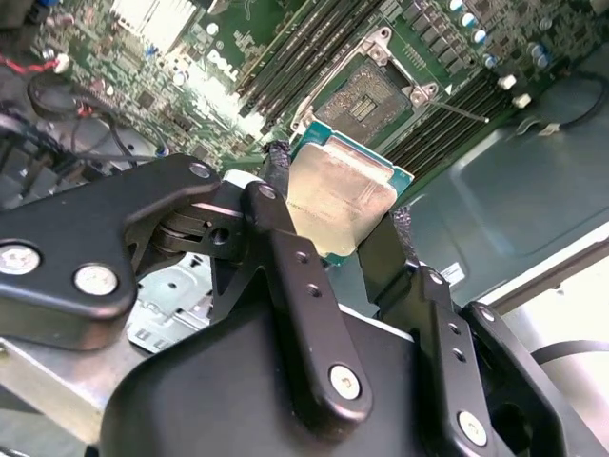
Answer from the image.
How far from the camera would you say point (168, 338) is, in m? 0.334m.
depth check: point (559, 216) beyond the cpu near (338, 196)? Yes.
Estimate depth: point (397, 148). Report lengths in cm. 31.3cm.
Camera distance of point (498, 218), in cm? 25.0cm.
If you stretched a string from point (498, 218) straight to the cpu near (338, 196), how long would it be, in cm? 15.8cm.
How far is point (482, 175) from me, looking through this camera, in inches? 11.5in.
